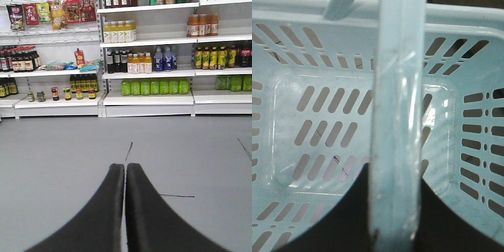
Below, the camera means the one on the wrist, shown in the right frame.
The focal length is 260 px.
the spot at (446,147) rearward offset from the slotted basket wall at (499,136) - 9.2 cm
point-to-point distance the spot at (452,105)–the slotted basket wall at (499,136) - 9.6 cm
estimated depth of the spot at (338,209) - 8.1 cm
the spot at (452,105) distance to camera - 30.8 cm
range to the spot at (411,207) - 7.4 cm
